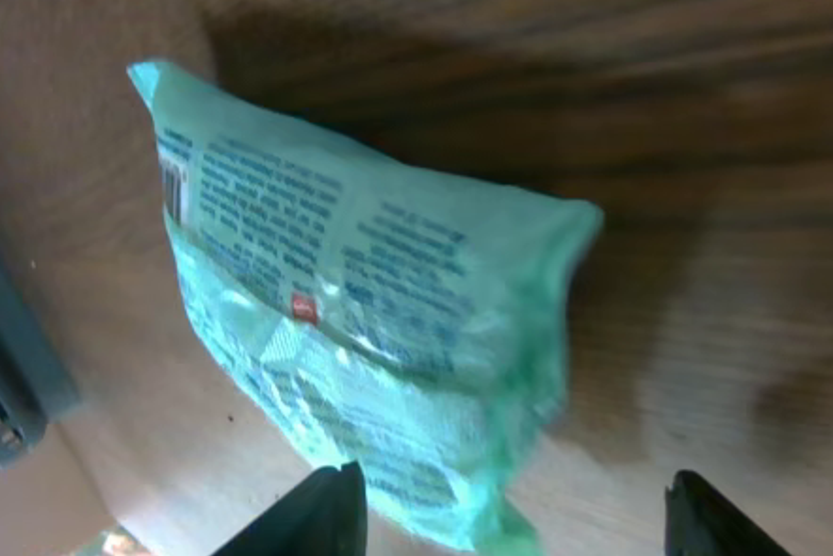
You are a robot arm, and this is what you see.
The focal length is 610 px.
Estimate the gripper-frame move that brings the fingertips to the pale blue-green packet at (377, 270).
Left by 1.9 centimetres, then up by 3.2 centimetres, then forward by 1.7 centimetres.

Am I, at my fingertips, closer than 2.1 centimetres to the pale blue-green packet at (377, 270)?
No.

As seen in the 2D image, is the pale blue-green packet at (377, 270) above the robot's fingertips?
Yes.

